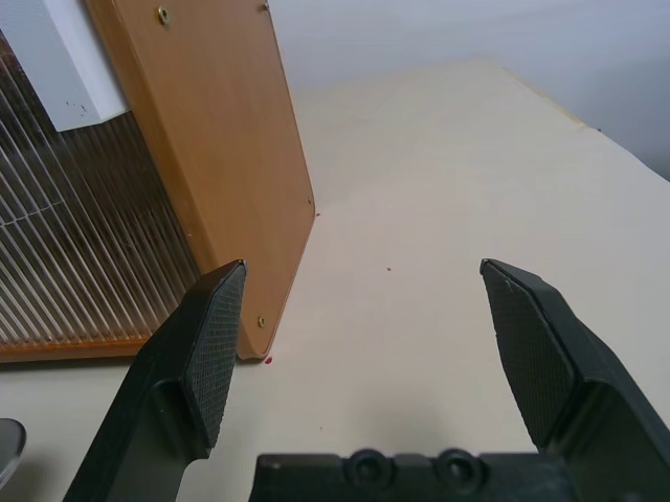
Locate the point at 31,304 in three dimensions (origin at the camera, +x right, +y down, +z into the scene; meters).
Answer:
(-0.150, 0.029, 0.209)

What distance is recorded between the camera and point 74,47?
0.126 m

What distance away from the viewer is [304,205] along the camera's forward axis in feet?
1.003

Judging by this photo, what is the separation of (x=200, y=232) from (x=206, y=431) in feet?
0.330

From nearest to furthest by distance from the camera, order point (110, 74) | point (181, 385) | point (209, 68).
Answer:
point (181, 385)
point (110, 74)
point (209, 68)

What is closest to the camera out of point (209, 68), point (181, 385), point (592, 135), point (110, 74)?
point (181, 385)

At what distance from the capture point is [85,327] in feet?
0.706

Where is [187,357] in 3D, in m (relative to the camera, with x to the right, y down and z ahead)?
(-0.024, 0.019, 0.071)

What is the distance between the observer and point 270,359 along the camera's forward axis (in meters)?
0.215

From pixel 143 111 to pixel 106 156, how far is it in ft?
0.102

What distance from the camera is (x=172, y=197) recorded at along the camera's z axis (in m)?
0.155

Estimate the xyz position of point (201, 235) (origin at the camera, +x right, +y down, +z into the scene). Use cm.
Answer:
(-4.9, -0.5, 16.3)

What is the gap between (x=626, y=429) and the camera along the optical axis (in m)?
0.062

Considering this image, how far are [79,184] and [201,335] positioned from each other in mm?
126

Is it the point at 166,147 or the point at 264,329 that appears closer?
the point at 166,147

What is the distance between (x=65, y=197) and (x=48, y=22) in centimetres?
7.1

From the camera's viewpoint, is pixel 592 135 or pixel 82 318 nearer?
pixel 82 318

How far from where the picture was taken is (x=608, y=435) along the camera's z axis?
0.065 m

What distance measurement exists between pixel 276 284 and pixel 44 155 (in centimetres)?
12.5

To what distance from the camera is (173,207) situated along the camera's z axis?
159 millimetres

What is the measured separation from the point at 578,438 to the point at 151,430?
0.234 ft

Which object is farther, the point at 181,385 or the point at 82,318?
the point at 82,318

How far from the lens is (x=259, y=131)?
0.765ft
